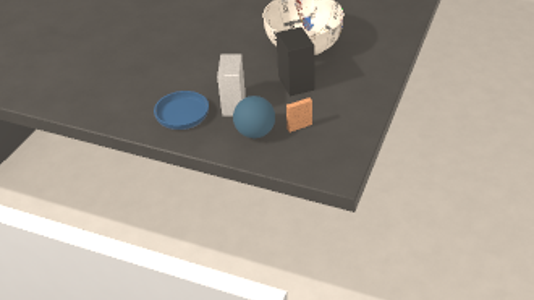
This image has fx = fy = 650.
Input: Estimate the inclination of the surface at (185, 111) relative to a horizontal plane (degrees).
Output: 1
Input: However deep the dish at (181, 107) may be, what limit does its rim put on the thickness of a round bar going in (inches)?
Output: 3.3
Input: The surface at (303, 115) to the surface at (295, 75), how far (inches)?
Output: 3.5
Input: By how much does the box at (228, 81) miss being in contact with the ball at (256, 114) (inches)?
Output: 0.6
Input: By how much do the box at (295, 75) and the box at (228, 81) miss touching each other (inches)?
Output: 2.7
